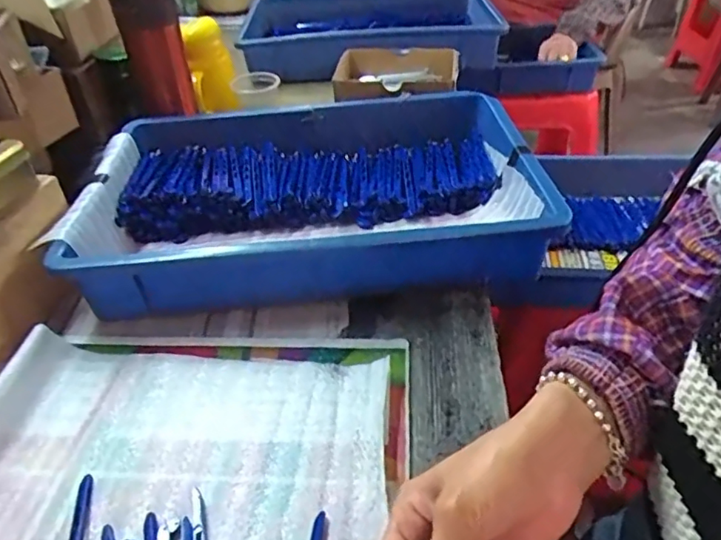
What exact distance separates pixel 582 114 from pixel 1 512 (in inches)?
47.70

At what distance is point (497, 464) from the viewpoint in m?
0.277

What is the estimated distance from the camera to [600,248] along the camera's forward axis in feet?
2.593

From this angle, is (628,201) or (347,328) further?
(628,201)

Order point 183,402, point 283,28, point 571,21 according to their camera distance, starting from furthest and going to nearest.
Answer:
point 571,21 → point 283,28 → point 183,402

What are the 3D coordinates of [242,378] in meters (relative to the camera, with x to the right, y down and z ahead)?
(-0.092, 0.085, 0.451)

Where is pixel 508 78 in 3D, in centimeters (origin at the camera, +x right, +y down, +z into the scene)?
(30.5, -39.4, 118.2)

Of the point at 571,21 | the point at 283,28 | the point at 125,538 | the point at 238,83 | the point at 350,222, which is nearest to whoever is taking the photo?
the point at 125,538

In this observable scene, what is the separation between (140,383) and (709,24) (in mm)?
2431

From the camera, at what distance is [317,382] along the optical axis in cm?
44.2

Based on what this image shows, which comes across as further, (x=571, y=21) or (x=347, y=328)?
(x=571, y=21)

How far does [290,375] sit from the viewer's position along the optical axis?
0.452m

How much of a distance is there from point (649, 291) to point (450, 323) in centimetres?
18.0

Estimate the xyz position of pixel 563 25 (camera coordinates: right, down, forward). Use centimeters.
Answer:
(44.0, -53.0, 124.6)

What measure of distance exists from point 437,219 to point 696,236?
0.925ft

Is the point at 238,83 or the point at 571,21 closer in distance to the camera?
the point at 238,83

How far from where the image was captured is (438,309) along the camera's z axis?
1.681 feet

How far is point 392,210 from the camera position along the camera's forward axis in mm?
604

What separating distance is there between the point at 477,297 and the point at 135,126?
409mm

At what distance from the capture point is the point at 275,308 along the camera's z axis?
0.514m

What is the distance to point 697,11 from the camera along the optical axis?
215.2 centimetres

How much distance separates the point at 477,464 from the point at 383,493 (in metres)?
0.106

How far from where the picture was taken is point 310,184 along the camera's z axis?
62.7 cm
